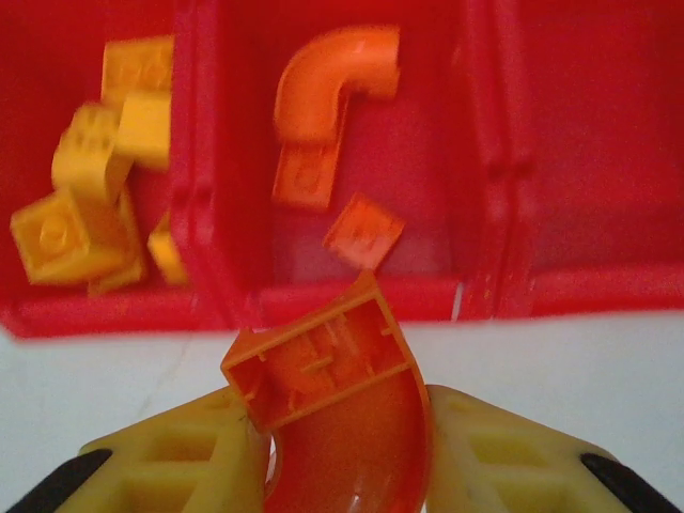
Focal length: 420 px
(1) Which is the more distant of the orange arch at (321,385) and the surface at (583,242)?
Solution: surface at (583,242)
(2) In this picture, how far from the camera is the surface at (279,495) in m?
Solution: 0.085
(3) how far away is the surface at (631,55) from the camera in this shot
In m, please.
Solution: 0.229
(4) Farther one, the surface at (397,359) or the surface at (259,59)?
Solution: surface at (259,59)
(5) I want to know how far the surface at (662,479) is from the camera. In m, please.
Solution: 0.202
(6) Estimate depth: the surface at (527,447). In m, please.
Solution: 0.071
